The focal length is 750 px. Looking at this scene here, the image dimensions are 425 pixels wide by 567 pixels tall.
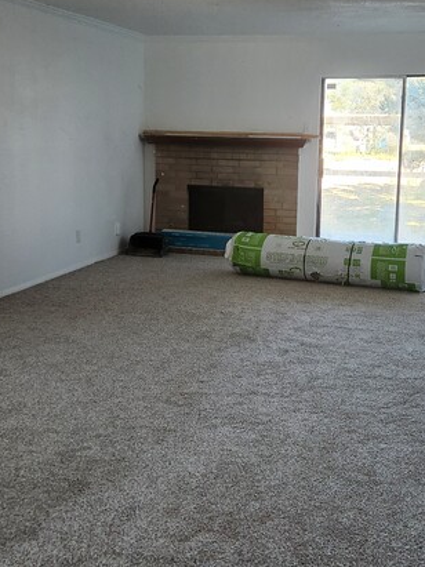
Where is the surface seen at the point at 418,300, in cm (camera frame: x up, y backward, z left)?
(-13, -596, -167)

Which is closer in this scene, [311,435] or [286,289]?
[311,435]

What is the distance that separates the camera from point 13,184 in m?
6.16

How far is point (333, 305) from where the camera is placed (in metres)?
5.74

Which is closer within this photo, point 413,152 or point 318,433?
point 318,433

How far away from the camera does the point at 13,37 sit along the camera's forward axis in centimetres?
602

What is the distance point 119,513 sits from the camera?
2700 millimetres

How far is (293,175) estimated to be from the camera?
26.5 ft

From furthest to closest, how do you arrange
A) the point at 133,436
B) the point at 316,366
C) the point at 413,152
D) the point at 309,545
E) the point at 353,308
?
the point at 413,152 > the point at 353,308 > the point at 316,366 > the point at 133,436 > the point at 309,545

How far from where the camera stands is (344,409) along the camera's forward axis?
12.0 ft

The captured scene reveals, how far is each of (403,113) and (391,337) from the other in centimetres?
360

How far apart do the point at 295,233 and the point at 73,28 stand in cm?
308

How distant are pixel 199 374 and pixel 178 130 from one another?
15.9 ft

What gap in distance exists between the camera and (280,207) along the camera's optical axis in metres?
8.17

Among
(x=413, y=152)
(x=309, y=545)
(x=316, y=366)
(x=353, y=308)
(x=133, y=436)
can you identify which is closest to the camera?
(x=309, y=545)

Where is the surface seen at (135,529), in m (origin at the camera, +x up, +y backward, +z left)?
(-0.84, -2.59, 0.26)

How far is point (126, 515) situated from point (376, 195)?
234 inches

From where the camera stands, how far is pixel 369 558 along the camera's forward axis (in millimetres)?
2394

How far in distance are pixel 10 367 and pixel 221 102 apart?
4.84 m

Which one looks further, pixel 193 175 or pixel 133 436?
pixel 193 175

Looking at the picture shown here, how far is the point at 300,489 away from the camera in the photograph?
2.86 m

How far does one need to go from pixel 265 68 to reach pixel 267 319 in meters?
3.77

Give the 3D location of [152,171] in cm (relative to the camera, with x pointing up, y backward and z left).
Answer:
(128, -859, 67)
